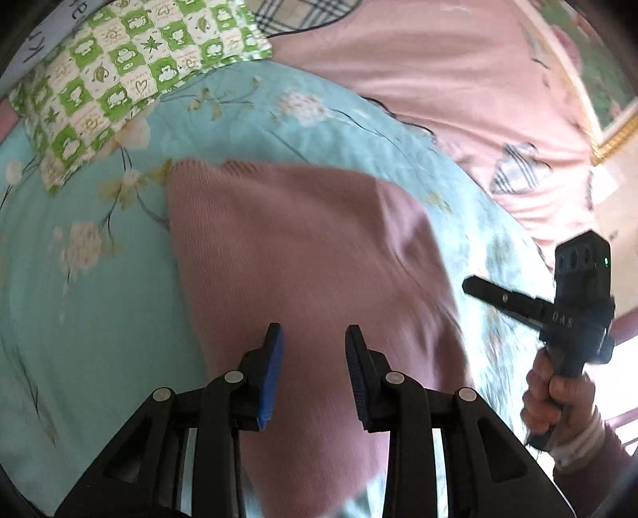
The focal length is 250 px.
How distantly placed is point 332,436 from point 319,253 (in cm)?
12.4

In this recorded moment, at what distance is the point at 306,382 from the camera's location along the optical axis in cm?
13.2

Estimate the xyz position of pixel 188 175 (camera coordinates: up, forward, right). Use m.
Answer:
(0.077, 0.173, -0.104)

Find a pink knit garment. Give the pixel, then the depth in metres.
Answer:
(303, 255), 0.172 metres

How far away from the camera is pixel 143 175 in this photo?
0.188m

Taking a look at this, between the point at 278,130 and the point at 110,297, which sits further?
the point at 278,130

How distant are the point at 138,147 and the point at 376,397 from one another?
0.974 feet

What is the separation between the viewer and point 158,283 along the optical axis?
16.8 cm

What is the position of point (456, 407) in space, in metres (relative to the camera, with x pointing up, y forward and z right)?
(-0.045, 0.062, 0.046)

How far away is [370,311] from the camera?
0.169 m

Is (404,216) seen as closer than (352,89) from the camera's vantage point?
Yes

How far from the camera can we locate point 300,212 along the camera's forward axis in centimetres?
19.1

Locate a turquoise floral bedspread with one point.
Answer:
(80,303)

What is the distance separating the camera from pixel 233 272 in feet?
0.492

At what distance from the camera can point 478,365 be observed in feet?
1.008

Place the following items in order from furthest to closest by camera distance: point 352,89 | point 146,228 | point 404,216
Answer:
point 352,89
point 404,216
point 146,228

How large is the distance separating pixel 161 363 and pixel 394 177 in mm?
351

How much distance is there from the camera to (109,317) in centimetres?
14.0

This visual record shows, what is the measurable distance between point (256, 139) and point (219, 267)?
0.584ft
